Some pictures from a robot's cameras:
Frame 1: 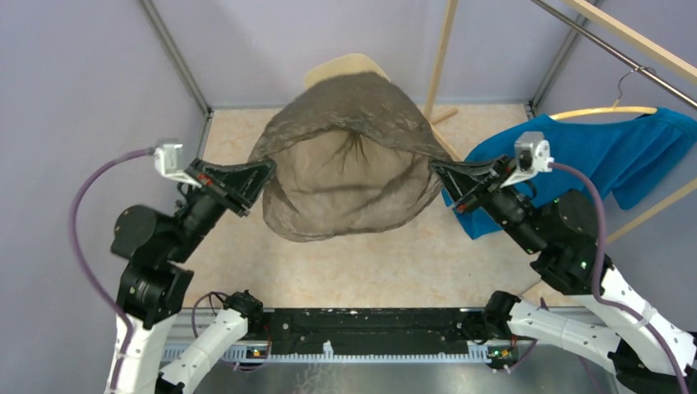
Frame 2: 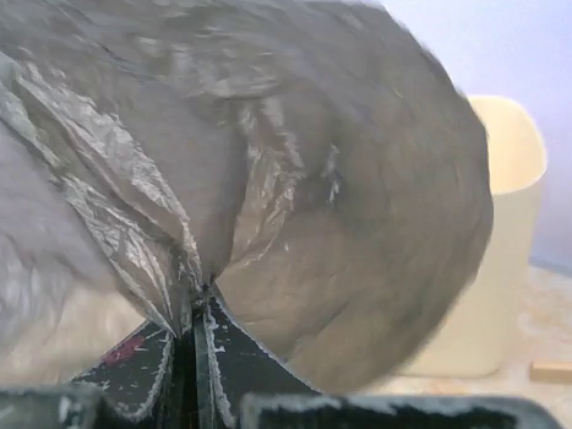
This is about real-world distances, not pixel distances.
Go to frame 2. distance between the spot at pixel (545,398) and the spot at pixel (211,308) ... 60.0cm
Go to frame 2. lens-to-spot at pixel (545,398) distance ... 60.9cm
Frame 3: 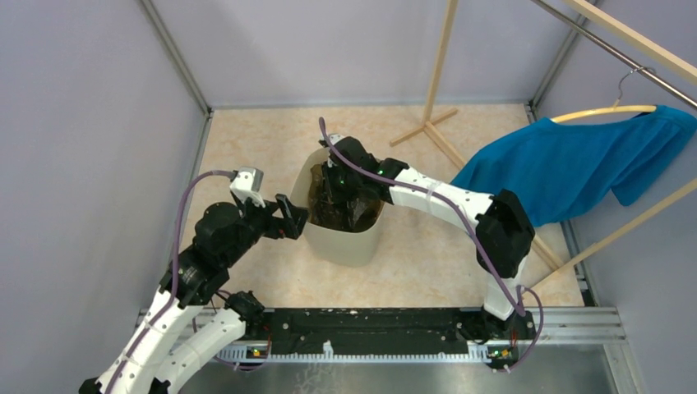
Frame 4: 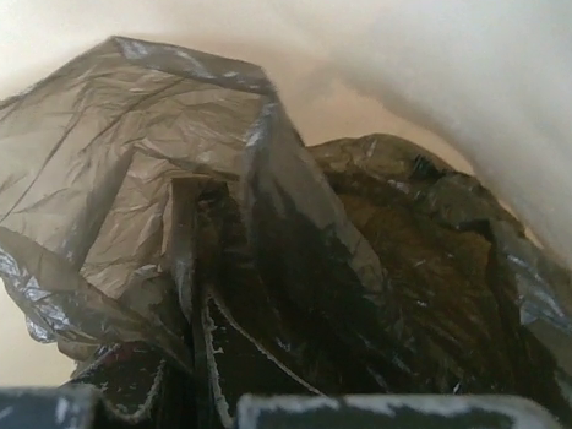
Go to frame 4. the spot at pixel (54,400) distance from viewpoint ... 3.2cm
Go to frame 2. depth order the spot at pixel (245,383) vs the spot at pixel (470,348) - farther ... the spot at pixel (470,348)
